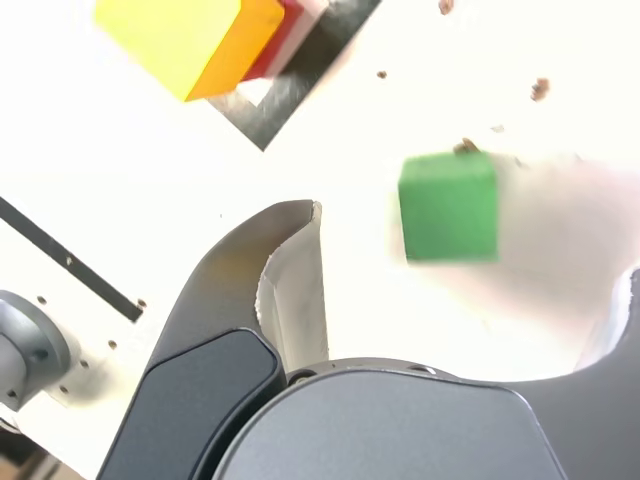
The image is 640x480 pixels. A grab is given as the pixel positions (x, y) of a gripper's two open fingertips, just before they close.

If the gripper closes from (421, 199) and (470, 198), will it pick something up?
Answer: No

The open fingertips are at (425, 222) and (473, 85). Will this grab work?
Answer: No

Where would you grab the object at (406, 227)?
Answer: [[383, 204], [514, 192]]

